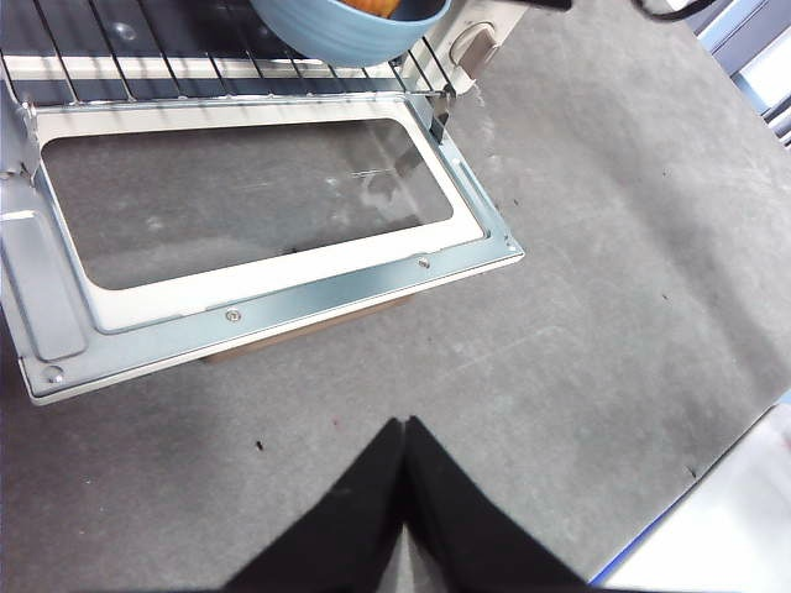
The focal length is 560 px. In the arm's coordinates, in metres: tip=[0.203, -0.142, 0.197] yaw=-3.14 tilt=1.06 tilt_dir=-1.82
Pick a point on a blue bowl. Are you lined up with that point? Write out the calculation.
Blue bowl: at (330, 31)
Spot straight below the gripper: (246, 584)
Gap right in the image ≈ -0.024 m (as if seen from straight overhead; perspective puts the point's pixel right of the landing spot)
Gap up in the image ≈ 0.221 m
Image right, in the arm's axes = (cos(yaw), sin(yaw)) = (cos(-3.14), sin(-3.14)) = (-1.000, -0.002)
Image up, in the arm's axes = (-sin(yaw), cos(yaw)) = (0.002, -1.000)
Move = gap right * image right + gap up * image up = -0.024 * (-1.000, -0.002) + 0.221 * (0.002, -1.000) = (0.024, -0.221) m
New position = tip + move = (0.203, -0.142) + (0.024, -0.221) = (0.227, -0.363) m
Distance to move = sqrt(0.024^2 + (-0.221)^2) = 0.222 m
Lined up (within 0.02 m)? 0.222 >= 0.02, so no
